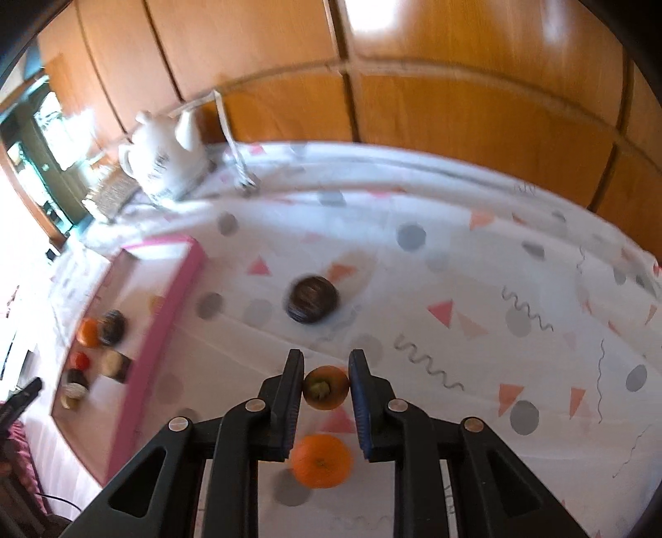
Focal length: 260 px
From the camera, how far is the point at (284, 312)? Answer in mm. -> 226
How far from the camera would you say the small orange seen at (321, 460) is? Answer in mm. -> 126
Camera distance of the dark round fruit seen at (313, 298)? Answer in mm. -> 206
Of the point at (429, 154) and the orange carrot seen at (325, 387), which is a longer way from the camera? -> point at (429, 154)
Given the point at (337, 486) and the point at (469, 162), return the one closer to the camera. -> point at (337, 486)
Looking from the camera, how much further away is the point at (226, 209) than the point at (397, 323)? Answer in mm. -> 91
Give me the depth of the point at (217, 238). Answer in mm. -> 299
